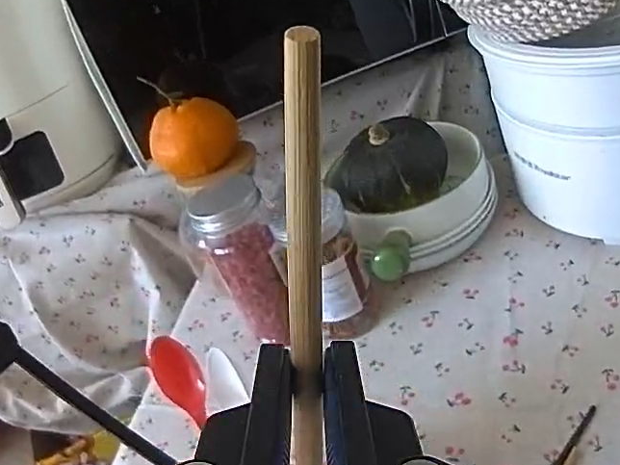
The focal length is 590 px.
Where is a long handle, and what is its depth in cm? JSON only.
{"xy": [308, 295], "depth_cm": 11.7}
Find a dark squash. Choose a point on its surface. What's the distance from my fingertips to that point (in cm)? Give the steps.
Where the fingertips would meet: at (315, 372), depth ~ 12.9 cm
Dark squash: at (394, 164), depth ~ 50.5 cm
Ahead = object depth - fingertip depth = 50.5 - 12.9 = 37.6 cm
Right of the fingertips ~ 7.1 cm
Down from the fingertips ~ -7.5 cm
Distance = sqrt(ahead**2 + right**2 + down**2) = sqrt(37.6**2 + 7.1**2 + (-7.5)**2) = 39.0 cm
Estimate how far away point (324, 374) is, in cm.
11.7
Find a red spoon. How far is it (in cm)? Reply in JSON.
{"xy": [174, 368], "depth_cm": 31.6}
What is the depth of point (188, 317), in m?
0.585
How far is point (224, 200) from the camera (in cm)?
44.7
